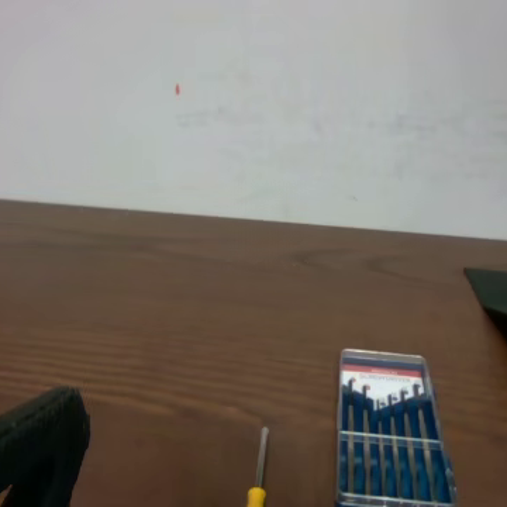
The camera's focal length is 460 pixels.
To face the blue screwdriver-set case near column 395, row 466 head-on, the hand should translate 52 mm right and 169 mm down.
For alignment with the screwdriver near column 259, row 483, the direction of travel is left.
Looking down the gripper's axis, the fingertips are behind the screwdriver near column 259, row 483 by 118 mm.
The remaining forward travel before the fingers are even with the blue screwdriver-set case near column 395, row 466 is 124 mm.
